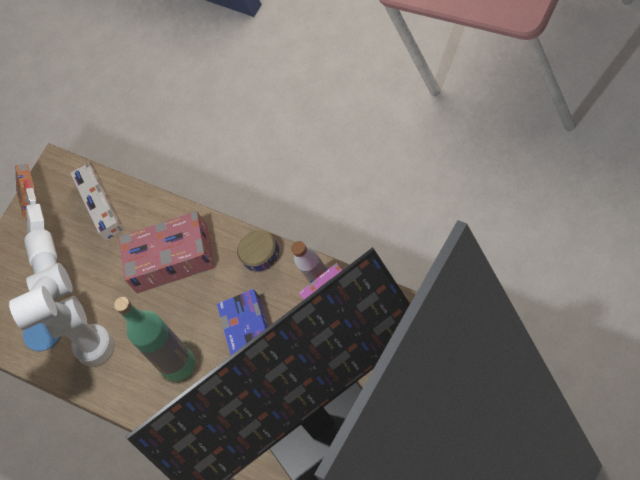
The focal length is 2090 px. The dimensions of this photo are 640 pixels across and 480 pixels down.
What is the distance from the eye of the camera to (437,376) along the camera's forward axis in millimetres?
3839

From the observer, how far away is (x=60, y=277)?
419.8 centimetres

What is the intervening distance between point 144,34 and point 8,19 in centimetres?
44.3

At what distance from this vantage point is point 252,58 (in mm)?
5586

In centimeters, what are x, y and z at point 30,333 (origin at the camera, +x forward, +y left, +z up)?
(448.0, 62.0, -20.0)

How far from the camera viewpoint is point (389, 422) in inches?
146.96

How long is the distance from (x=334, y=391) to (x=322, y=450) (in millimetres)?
152

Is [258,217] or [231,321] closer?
[231,321]

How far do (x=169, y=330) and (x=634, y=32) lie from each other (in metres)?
1.662

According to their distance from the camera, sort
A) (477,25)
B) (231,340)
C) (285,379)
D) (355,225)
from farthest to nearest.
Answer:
(355,225)
(477,25)
(231,340)
(285,379)

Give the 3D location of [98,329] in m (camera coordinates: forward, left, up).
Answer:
(4.392, 0.465, -0.188)

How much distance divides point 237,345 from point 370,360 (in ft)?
1.155

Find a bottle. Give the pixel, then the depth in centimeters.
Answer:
(307, 261), 421.0 centimeters

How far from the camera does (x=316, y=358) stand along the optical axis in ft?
12.864

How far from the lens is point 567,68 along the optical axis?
5.260 m

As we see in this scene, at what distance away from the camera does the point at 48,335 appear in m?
4.463

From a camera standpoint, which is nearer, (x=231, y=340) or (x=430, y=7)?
(x=231, y=340)

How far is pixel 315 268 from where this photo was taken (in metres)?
4.235
